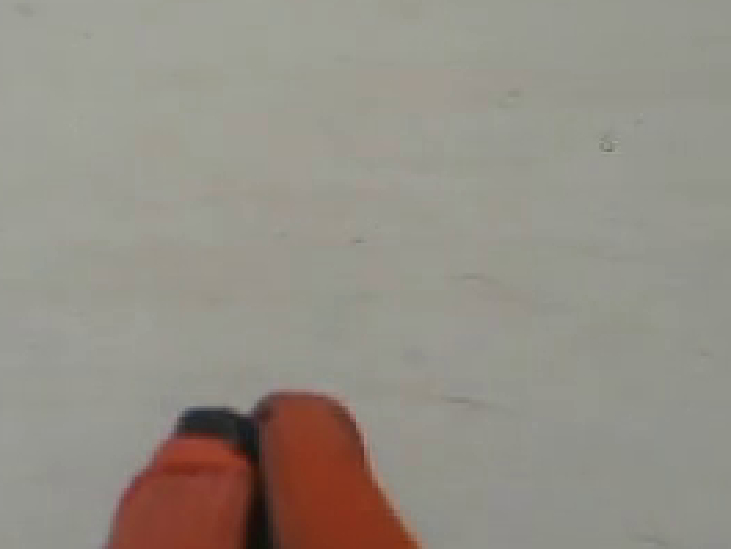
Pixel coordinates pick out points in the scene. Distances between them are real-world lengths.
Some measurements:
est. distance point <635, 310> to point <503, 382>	4 cm
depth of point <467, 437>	32 cm
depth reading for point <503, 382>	33 cm
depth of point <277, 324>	35 cm
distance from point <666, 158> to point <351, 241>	9 cm
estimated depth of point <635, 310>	34 cm
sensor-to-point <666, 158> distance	38 cm
